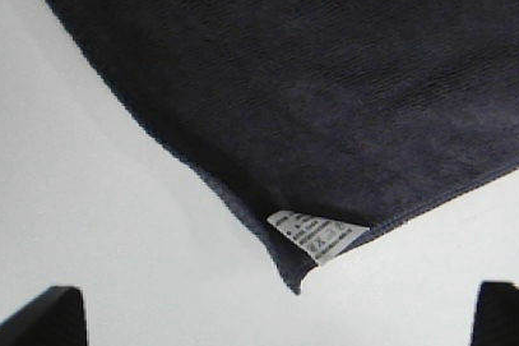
Relative to the TCP, is the small white tag near column 321, row 236 off to the right? Answer in JSON.
=> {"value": true}
what's the forward distance to the small white tag near column 321, row 236 from the fingertips along the tool axis
(Unit: inches) Answer in JSON.
=> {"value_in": 4.1}
